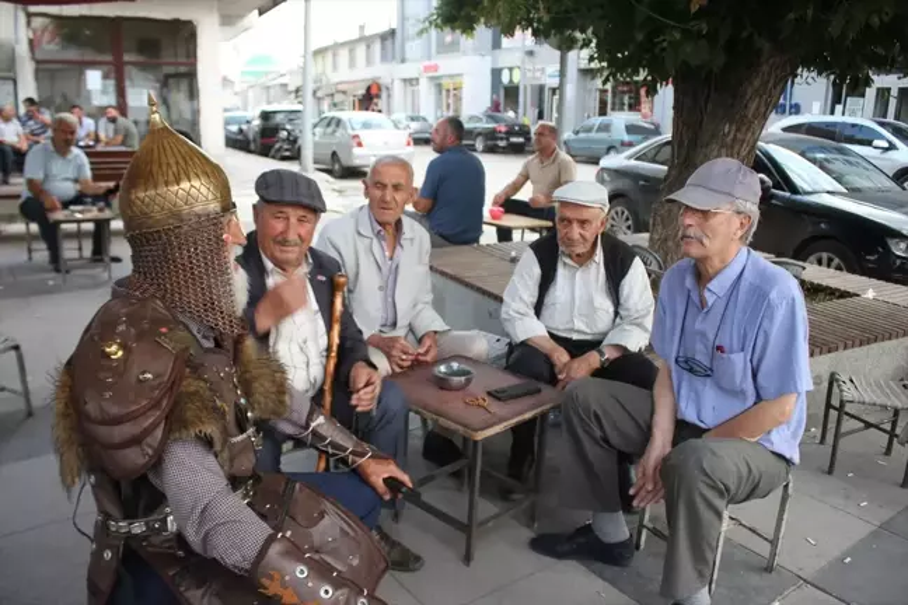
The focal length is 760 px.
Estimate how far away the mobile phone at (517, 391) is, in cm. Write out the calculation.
Edge pixels: (489, 396), (540, 385)
Real size across the view ≈ 20.2 cm
Size in pixels = √((540 - 489)² + (396 - 385)²) = 52 px
Depth = focal length × real size / size in pixels = 760 × 20.2 / 52 = 295.2 cm
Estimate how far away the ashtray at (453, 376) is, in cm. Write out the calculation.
Edge pixels: (432, 374), (474, 374)
Real size across the view ≈ 16.6 cm
Size in pixels = 474 - 432 = 42 px
Depth = focal length × real size / size in pixels = 760 × 16.6 / 42 = 300.4 cm
